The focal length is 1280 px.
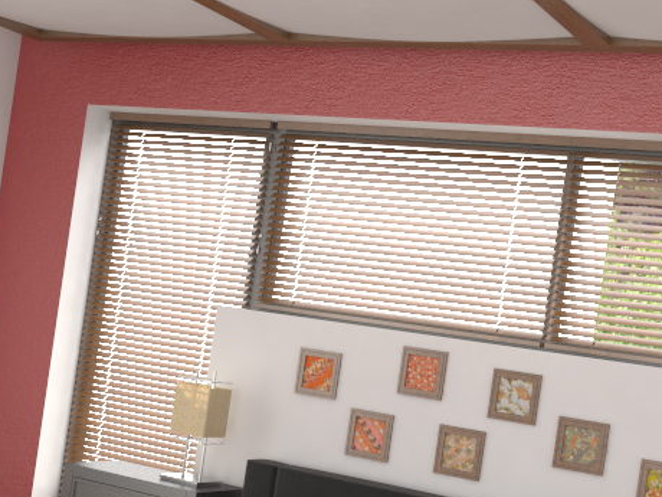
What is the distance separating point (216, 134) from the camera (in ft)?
20.6

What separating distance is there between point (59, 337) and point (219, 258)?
949mm

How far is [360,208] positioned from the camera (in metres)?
5.82

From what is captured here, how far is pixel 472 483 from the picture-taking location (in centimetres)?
509

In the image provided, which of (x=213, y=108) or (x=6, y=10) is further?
(x=213, y=108)

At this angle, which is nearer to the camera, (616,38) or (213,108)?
(616,38)

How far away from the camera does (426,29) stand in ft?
16.1

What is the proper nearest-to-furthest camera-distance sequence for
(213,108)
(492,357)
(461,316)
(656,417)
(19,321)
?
(656,417) < (492,357) < (461,316) < (213,108) < (19,321)

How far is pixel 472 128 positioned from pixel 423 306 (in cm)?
79

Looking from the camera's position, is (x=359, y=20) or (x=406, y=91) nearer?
(x=359, y=20)

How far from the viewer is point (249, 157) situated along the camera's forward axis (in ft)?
20.0

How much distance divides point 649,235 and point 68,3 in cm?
253

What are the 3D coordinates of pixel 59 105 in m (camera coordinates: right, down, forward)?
(-1.37, -0.72, 6.48)

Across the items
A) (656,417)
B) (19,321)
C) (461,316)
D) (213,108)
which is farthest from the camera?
(19,321)

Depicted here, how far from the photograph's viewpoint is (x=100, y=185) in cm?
653

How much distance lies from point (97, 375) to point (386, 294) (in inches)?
64.9

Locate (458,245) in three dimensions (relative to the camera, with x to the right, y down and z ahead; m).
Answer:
(0.55, -0.01, 5.55)

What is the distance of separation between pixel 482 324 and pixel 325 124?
119 cm

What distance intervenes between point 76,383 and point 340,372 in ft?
5.52

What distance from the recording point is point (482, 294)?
5.48 meters

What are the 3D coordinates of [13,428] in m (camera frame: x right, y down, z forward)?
(-1.61, 0.91, 6.38)

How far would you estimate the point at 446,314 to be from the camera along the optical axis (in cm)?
555

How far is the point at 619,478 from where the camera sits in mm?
4821
